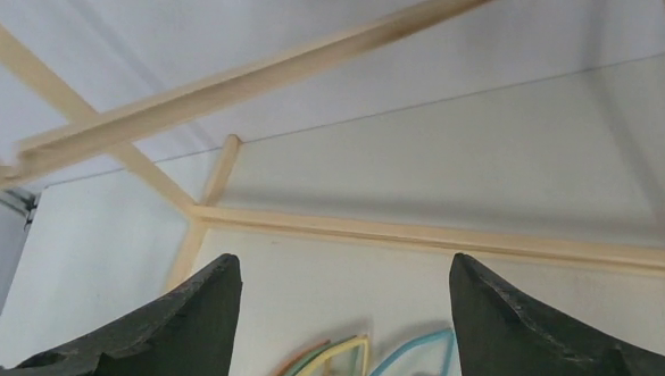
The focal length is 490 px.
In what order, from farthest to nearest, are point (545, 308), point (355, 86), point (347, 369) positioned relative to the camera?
point (355, 86)
point (347, 369)
point (545, 308)

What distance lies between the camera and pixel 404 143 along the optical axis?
656mm

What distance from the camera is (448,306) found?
526 millimetres

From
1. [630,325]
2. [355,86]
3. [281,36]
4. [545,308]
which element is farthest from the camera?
[355,86]

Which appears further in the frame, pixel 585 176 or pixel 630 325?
pixel 585 176

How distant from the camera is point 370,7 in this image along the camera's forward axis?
54.4 centimetres

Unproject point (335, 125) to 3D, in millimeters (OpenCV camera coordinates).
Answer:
(6, -89, 711)

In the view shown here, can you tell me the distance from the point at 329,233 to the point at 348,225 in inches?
1.13

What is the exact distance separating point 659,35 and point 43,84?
2.213 ft

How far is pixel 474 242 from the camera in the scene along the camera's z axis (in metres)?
0.548

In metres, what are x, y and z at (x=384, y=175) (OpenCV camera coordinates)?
(0.069, -0.016, 0.640)

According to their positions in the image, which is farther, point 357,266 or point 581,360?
point 357,266

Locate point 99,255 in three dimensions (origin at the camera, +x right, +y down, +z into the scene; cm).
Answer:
(-34.7, 10.1, 74.0)

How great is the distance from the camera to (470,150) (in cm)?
61.7

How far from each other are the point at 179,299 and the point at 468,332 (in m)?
0.072

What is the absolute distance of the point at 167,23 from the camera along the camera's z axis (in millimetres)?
564

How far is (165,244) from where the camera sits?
707 mm

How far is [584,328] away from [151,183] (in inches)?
22.84

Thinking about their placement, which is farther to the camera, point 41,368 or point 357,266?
point 357,266

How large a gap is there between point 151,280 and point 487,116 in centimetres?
50.5

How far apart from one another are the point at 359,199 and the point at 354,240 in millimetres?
57

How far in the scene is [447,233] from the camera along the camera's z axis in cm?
56.6

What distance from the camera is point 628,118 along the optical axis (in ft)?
1.860
